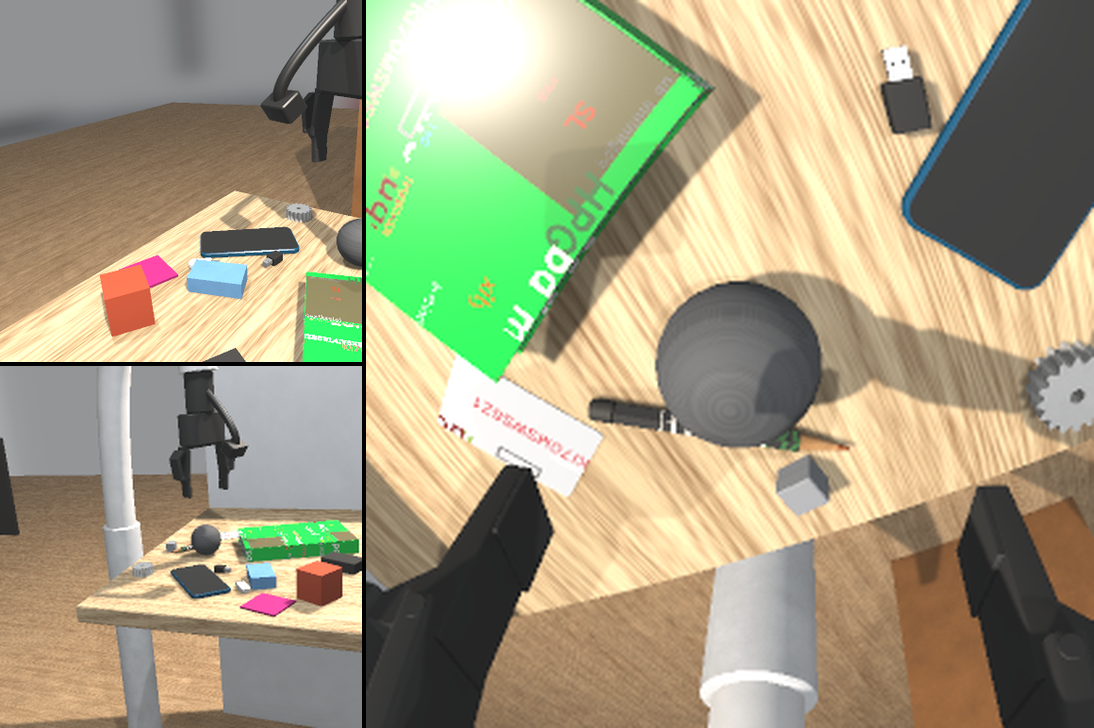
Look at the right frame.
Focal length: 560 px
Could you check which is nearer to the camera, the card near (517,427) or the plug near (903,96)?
the plug
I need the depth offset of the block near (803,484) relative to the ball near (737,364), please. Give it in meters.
about 0.073 m
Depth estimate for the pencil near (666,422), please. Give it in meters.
about 0.251 m
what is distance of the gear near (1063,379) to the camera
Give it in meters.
about 0.210 m
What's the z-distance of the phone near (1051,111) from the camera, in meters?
about 0.166 m
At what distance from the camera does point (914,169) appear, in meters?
about 0.194 m
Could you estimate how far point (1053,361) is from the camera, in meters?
about 0.215 m
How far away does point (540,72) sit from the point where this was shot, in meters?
about 0.165 m
